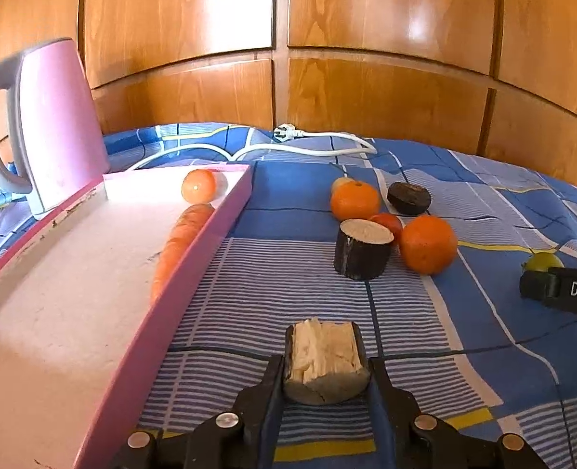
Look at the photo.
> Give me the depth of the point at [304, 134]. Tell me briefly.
Somewhere near 46.5 centimeters.
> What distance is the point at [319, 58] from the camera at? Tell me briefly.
Close to 42.9 centimeters.
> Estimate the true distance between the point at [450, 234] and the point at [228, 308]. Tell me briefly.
Looks like 14.3 centimeters.
